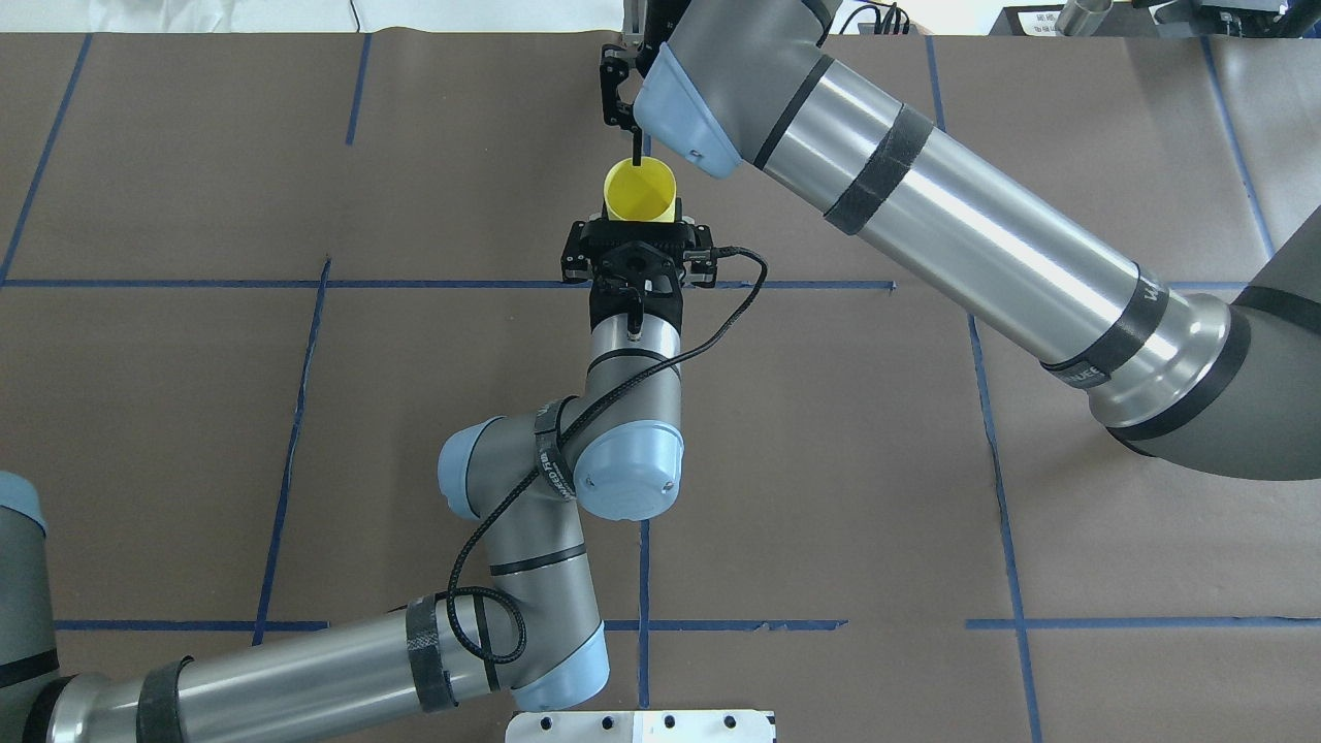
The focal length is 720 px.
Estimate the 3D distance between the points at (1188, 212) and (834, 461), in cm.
59.1
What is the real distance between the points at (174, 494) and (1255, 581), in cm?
118.7
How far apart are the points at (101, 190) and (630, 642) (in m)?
0.883
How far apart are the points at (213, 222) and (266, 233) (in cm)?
7.4
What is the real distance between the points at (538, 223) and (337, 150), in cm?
29.9
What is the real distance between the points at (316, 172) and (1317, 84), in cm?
139.2
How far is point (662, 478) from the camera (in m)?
0.496
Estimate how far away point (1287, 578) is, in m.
0.783
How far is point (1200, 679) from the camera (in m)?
0.741
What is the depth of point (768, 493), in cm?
81.1
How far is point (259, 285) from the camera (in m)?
0.894
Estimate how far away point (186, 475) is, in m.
0.808
